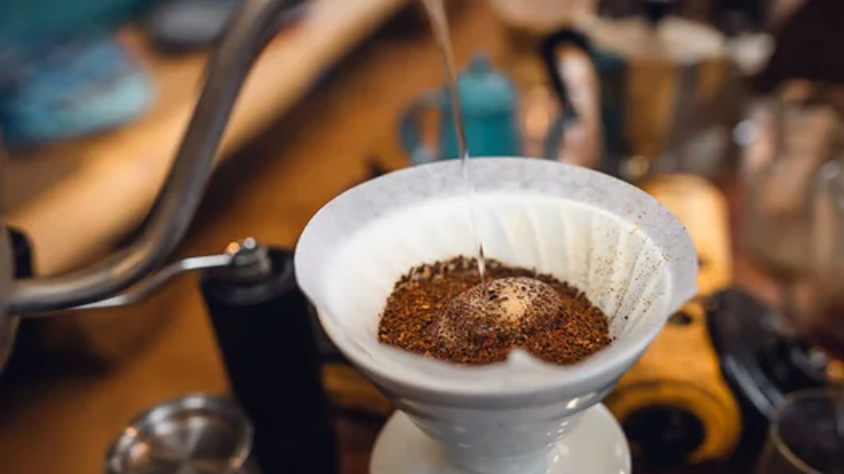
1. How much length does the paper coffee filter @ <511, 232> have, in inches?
5.0 in
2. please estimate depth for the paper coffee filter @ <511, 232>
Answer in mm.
377 mm
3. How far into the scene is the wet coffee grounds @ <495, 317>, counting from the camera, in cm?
34.3 cm
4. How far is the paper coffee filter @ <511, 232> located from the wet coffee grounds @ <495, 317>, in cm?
4.5 cm
